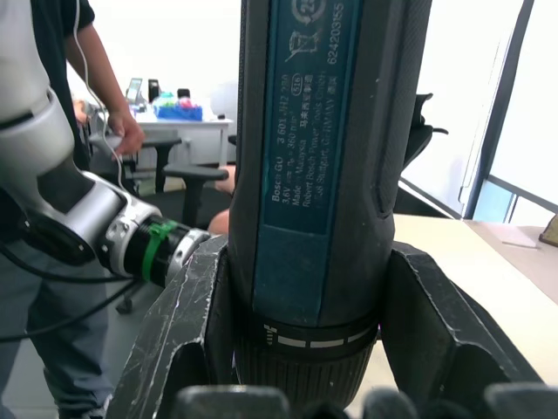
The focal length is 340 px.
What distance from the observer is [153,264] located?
0.273 metres

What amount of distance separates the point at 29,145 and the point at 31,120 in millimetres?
16

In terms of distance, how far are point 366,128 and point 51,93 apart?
0.884ft

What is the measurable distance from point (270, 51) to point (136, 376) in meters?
0.058

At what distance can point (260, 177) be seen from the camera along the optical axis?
0.066m

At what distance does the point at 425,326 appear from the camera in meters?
0.064

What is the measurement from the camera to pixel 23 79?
0.214 meters

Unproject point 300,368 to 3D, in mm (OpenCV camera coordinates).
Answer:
(4, 37, 79)

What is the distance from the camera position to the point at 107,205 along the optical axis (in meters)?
0.278

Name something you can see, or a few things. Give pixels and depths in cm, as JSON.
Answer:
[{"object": "person", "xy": [103, 77], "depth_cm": 80.8}]

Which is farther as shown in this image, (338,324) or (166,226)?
(166,226)

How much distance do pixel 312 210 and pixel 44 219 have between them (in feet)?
0.865

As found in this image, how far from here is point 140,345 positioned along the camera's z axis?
5.9cm

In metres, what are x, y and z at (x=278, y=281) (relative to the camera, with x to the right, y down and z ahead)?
(-0.001, 0.015, 0.071)

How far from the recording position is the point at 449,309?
0.062 metres

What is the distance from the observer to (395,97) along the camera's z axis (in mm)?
62

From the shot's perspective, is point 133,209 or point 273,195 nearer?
point 273,195
